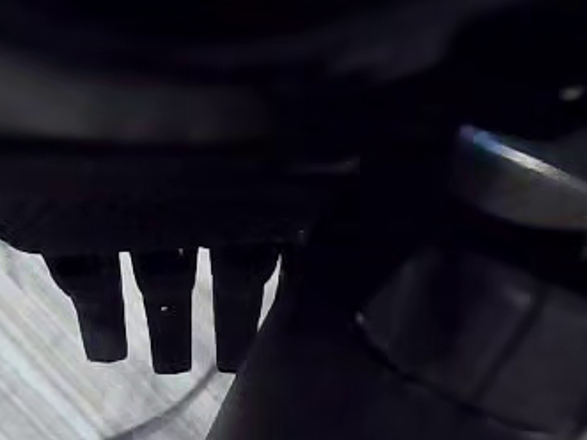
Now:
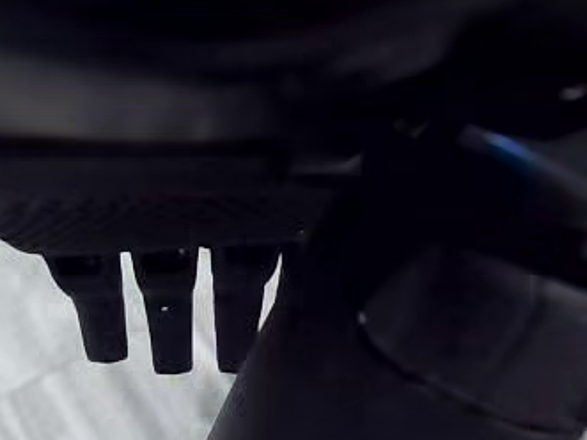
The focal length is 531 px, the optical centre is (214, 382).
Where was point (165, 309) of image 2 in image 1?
on the gripper
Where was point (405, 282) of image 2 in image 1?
on the gripper
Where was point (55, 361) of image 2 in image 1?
out of view
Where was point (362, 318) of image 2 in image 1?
on the gripper
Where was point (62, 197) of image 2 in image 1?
on the gripper
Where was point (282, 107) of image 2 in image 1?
on the gripper
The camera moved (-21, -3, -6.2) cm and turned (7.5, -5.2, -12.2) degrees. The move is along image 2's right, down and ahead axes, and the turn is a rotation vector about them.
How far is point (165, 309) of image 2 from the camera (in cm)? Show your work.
Same point in image 1: it moves with the camera, so can't triangulate
Depth ≈ 15.2 cm
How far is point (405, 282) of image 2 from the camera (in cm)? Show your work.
Same point in image 1: it moves with the camera, so can't triangulate
Depth ≈ 4.5 cm
